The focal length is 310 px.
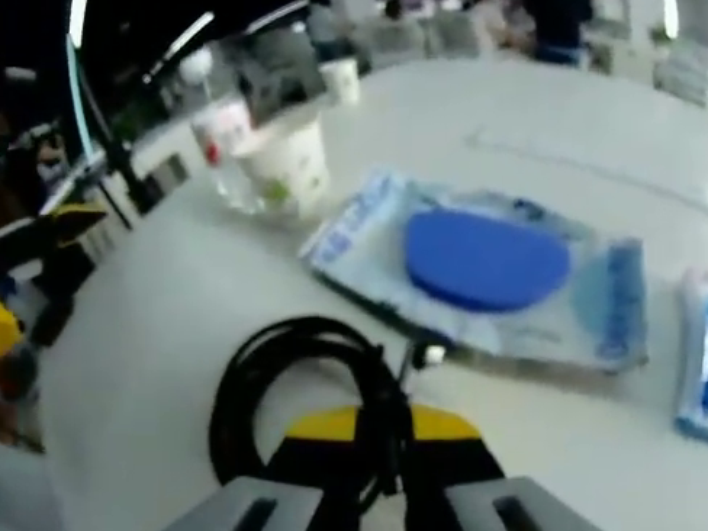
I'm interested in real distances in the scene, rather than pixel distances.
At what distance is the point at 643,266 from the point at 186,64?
377 millimetres

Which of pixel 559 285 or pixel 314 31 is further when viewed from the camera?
pixel 314 31

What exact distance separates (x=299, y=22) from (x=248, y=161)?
4.805 meters

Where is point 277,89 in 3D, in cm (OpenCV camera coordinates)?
(-93.5, -207.4, 314.2)

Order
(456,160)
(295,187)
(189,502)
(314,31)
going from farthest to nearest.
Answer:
(314,31) → (456,160) → (295,187) → (189,502)

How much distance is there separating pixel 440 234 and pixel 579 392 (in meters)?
0.127

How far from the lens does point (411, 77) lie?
607 mm

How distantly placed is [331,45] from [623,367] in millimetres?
3699

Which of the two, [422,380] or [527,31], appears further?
[527,31]

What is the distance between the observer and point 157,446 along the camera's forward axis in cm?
14.8

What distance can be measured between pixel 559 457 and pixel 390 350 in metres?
0.102

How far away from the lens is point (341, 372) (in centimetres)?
15.6

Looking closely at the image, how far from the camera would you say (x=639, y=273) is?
0.111 meters

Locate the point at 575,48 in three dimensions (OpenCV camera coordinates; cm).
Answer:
(144.3, -149.2, 127.5)

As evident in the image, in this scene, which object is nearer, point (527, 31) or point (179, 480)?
point (179, 480)

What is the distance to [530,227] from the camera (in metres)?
0.178

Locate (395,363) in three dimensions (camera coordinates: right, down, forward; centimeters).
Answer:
(2.1, 5.0, 15.2)

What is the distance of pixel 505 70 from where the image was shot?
539 millimetres

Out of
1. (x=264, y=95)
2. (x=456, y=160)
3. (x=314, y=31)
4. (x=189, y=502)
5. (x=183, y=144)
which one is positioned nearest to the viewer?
(x=189, y=502)

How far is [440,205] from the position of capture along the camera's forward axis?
0.218 meters

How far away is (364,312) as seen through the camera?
18.1 cm

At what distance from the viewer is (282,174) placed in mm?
222

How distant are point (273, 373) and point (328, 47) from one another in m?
3.654
